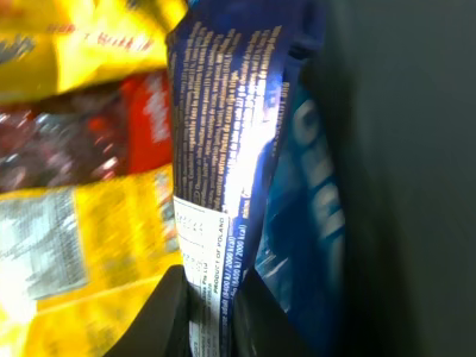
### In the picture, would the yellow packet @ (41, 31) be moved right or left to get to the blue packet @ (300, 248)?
right

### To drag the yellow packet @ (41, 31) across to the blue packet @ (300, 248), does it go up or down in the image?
down

